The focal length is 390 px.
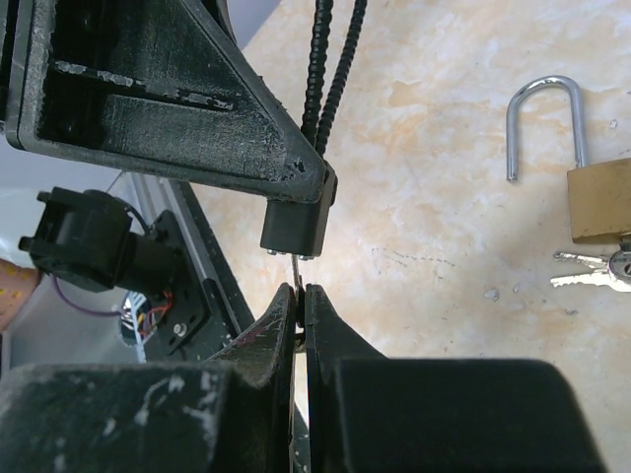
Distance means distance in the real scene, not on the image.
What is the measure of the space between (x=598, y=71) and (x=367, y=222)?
188mm

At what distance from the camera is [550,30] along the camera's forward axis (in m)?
0.285

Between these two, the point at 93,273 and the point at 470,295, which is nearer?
the point at 470,295

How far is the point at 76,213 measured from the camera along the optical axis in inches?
13.91

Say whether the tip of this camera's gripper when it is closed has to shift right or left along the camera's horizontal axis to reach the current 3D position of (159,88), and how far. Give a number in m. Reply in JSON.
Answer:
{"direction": "left", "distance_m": 0.040}

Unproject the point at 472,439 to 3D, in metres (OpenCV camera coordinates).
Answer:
(0.012, 0.016, 0.030)

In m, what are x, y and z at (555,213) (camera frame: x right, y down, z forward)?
(0.150, -0.016, 0.239)

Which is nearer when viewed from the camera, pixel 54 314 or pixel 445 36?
pixel 445 36

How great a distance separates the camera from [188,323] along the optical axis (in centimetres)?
40.1

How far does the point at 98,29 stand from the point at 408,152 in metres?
0.256

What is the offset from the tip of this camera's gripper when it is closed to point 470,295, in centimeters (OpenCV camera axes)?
(10.6, 1.6, 10.3)

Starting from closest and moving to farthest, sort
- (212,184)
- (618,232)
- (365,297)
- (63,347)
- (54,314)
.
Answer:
(212,184) → (618,232) → (365,297) → (63,347) → (54,314)

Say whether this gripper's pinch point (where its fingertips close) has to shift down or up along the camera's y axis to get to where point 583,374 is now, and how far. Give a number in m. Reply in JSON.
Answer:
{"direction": "down", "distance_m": 0.052}

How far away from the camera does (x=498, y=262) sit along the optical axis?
0.817ft

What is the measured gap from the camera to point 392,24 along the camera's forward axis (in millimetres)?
394

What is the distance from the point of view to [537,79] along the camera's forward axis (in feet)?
0.902

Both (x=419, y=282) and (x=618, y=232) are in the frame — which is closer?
(x=618, y=232)

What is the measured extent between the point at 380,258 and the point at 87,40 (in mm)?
238

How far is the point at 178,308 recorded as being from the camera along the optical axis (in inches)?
16.54

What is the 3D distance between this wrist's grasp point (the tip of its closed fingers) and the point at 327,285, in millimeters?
178

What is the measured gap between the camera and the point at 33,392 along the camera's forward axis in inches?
1.28

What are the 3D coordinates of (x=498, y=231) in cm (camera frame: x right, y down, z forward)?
(12.2, -0.6, 25.6)

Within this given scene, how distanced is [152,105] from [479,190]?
23.1cm

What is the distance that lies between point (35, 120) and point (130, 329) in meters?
0.428

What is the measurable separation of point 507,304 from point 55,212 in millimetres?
376

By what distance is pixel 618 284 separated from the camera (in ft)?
0.675

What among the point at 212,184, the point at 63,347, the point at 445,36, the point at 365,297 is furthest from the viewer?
the point at 63,347
